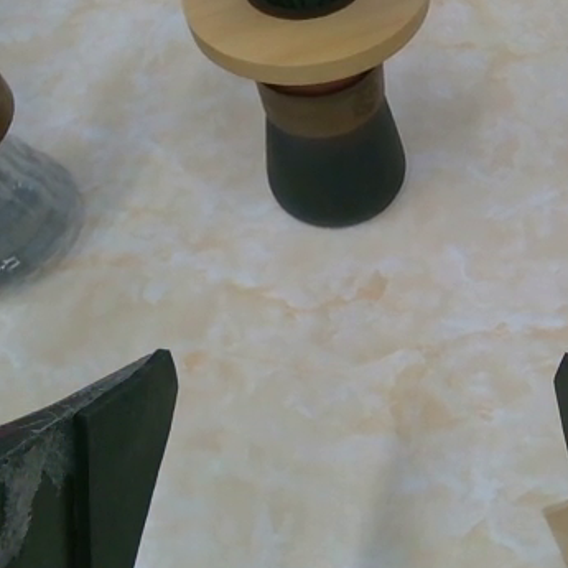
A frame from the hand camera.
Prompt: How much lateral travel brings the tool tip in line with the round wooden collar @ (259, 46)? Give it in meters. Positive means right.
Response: -0.05

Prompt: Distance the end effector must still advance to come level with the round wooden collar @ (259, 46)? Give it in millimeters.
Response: 183

